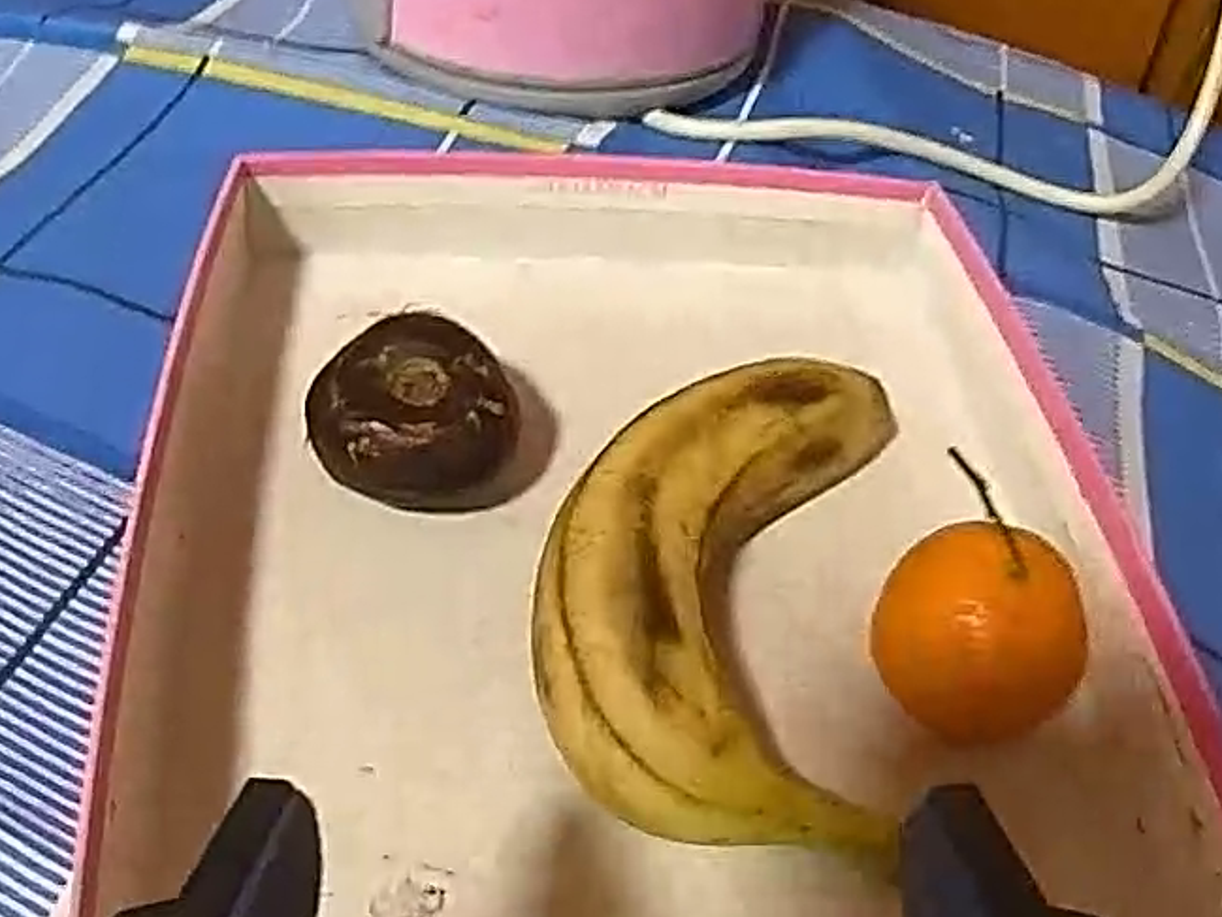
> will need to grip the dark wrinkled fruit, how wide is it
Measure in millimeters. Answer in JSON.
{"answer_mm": 43}
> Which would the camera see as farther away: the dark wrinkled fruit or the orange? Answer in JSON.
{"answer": "dark wrinkled fruit"}
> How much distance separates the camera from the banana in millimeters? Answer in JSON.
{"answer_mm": 198}
